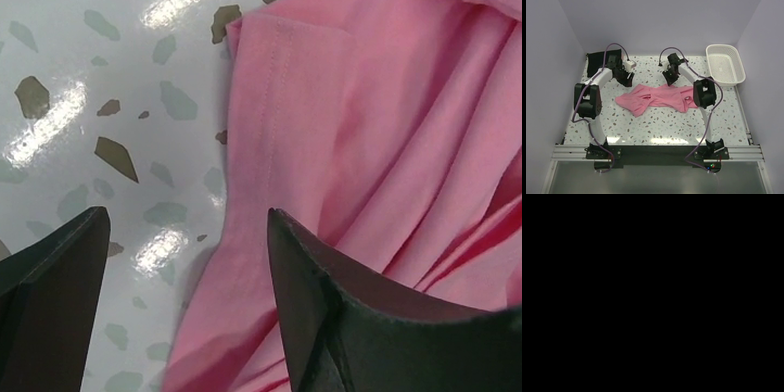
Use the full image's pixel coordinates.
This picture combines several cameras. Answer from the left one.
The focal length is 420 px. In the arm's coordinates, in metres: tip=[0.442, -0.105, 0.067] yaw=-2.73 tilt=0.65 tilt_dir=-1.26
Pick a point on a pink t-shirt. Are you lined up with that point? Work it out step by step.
Pink t-shirt: pixel (377, 99)
Spot straight below the gripper: (181, 175)
Gap right in the picture ≈ 0.095 m
Gap up in the picture ≈ 0.037 m
Picture right, in the arm's axes = (cos(yaw), sin(yaw)) = (cos(-2.73), sin(-2.73)) = (-0.916, -0.400)
Picture up, in the arm's axes = (-sin(yaw), cos(yaw)) = (0.400, -0.916)
Move = gap right · picture right + gap up · picture up = 0.095 · (-0.916, -0.400) + 0.037 · (0.400, -0.916) = (-0.072, -0.072) m
New position = tip + move = (0.442, -0.105) + (-0.072, -0.072) = (0.370, -0.177) m
Length of the move = √((-0.072)² + (-0.072)²) = 0.102 m
Lined up (within 0.02 m)? 0.102 ≥ 0.02, so no
